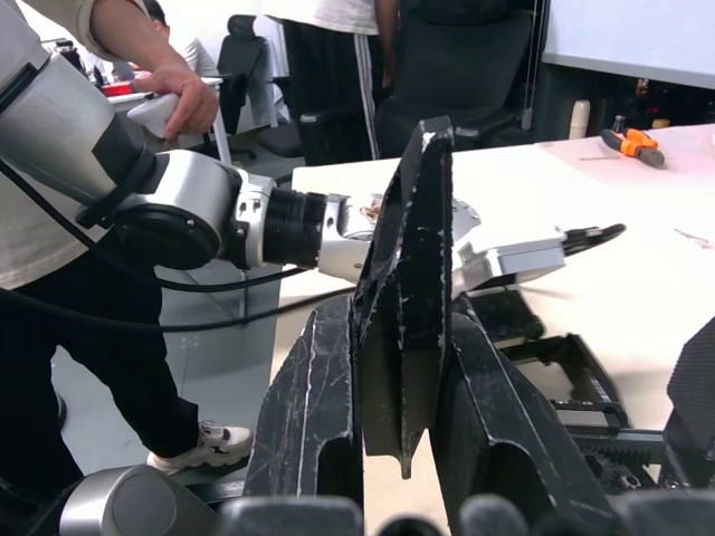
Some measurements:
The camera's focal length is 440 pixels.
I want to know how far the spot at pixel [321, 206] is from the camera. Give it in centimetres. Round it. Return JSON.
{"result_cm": 29}
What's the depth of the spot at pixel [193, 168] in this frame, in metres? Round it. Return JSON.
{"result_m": 0.27}
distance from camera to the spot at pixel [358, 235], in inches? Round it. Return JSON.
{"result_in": 11}
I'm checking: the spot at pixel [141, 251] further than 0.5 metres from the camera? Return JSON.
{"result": false}
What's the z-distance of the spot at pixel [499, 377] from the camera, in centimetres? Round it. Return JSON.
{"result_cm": 7}
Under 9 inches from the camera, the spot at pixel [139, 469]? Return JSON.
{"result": false}
